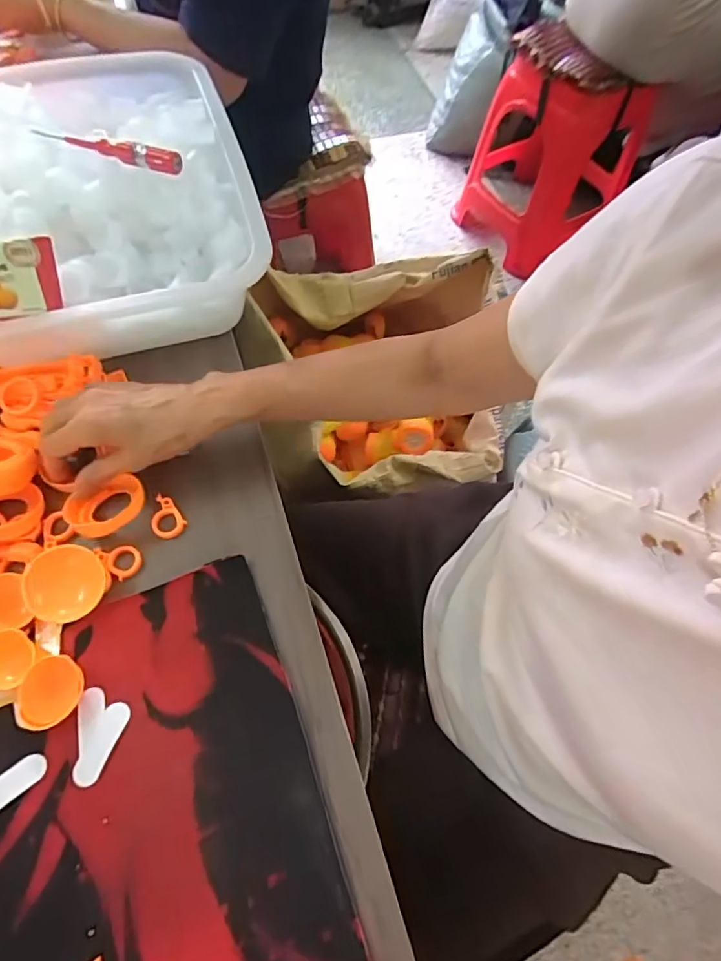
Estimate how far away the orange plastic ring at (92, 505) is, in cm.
40.4
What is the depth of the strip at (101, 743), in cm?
33.6
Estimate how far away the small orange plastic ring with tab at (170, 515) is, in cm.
41.1
